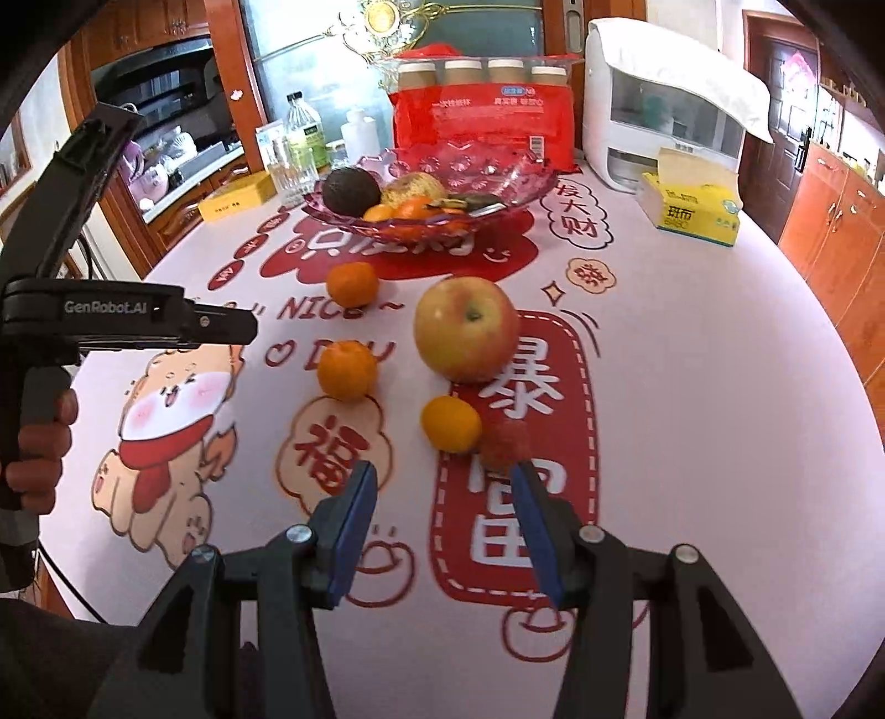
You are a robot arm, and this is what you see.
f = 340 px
The direct distance between the small orange seen at [348, 365] and the tissue box seen at [247, 193] works out to 55.6 cm.
In reality, the large apple is 6.2 cm wide.
Of the tissue box seen at [247, 193] and the small orange seen at [348, 365], the camera is closer to the small orange.
In this image, the depth of the large apple is roughly 19.2 cm.
